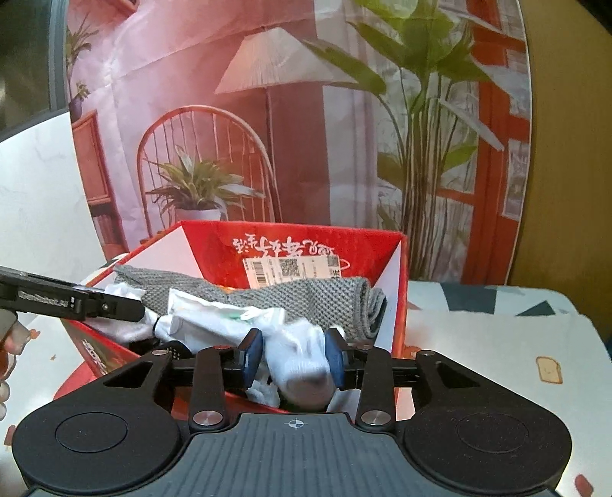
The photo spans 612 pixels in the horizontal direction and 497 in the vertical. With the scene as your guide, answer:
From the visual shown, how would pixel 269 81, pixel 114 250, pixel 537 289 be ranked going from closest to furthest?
1. pixel 537 289
2. pixel 269 81
3. pixel 114 250

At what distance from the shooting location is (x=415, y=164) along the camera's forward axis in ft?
1.487

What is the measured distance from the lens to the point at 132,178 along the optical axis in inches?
26.89

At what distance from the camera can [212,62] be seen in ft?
1.517

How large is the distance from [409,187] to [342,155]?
13.7cm

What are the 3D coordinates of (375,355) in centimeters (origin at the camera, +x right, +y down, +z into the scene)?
(2.8, 3.0, 9.1)

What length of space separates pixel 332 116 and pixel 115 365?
19.42 inches

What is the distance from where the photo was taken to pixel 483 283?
49.5 cm

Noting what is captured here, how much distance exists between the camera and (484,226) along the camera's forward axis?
448 mm

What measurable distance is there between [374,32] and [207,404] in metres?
0.547

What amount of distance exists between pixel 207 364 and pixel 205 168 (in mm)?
599

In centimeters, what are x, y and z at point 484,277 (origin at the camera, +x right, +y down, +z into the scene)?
(39.1, 2.2, 48.9)

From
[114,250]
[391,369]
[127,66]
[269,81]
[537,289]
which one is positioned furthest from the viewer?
[114,250]

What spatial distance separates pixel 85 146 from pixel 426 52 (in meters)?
0.951

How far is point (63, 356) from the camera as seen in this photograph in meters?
0.321

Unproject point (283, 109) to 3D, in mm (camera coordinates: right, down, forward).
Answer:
(-19, -297, 481)

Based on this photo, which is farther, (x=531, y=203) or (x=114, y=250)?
(x=114, y=250)

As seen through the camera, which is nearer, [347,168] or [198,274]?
[198,274]

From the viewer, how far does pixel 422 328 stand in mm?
337

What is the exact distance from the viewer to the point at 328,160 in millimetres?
509

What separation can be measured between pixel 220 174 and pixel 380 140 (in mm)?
347

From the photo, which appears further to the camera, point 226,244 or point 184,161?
point 184,161

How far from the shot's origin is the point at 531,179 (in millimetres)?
366
